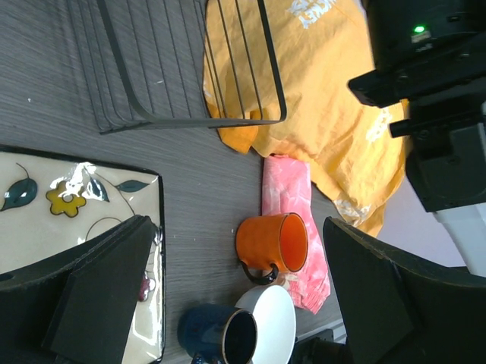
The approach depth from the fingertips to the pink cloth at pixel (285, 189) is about 26 centimetres.
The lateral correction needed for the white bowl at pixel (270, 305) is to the right.
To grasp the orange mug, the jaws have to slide right.
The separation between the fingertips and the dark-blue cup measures 23 centimetres.
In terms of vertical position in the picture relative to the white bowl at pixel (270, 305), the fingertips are further up.
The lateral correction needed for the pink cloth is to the right.
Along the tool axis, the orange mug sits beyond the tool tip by 13 centimetres.
